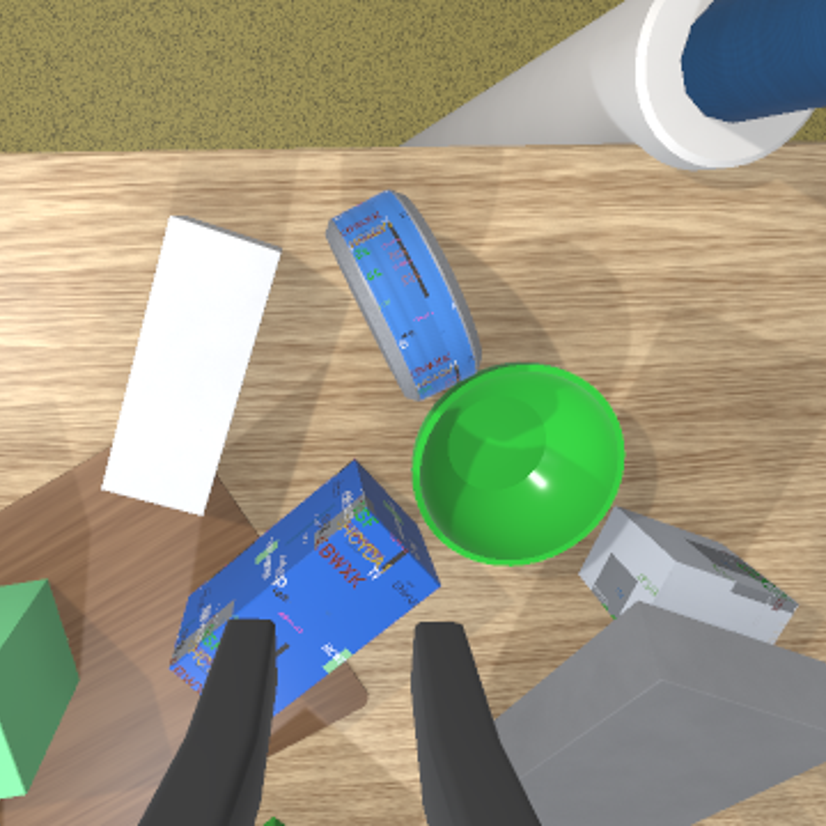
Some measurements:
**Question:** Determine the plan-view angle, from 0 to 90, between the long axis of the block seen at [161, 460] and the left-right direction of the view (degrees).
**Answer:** 70 degrees

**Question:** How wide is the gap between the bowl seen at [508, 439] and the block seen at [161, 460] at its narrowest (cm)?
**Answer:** 8.4 centimetres

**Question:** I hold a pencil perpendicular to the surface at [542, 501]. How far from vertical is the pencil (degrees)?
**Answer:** 48 degrees

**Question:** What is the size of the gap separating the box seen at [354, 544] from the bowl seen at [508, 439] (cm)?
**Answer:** 1.0 centimetres

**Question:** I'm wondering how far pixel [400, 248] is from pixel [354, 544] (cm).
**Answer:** 12.9 centimetres

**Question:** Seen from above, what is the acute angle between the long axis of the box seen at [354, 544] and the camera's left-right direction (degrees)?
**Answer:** 39 degrees

